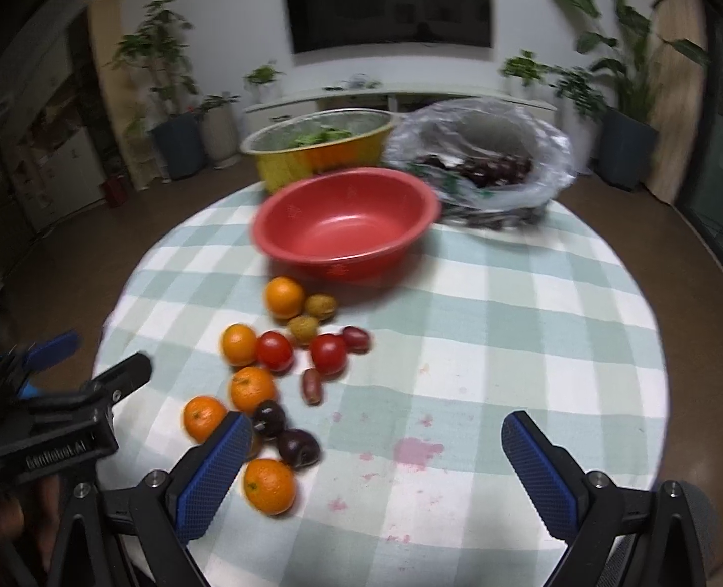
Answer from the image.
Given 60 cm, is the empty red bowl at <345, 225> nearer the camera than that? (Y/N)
Y

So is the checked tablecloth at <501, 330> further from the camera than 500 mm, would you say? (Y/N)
N

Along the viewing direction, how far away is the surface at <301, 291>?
about 27.5 cm

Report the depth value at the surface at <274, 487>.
about 15.2 cm

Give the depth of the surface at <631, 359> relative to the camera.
about 20.7 cm

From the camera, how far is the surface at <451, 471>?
about 17.3 cm

